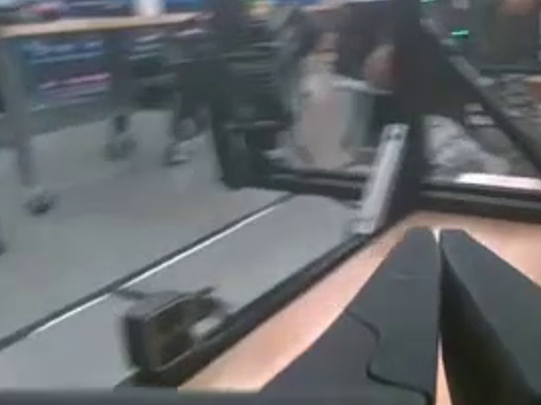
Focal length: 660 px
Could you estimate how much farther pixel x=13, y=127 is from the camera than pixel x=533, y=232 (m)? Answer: 3.629 m
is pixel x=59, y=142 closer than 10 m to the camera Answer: Yes
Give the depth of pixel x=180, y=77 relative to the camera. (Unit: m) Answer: 0.790 m
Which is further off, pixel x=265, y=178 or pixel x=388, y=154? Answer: Pixel x=265, y=178
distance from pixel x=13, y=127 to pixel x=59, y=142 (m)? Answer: 0.911 m
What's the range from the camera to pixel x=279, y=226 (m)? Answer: 3.557 m
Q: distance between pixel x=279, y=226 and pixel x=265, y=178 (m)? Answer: 2.608 m
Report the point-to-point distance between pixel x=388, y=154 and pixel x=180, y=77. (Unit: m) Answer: 0.266 m
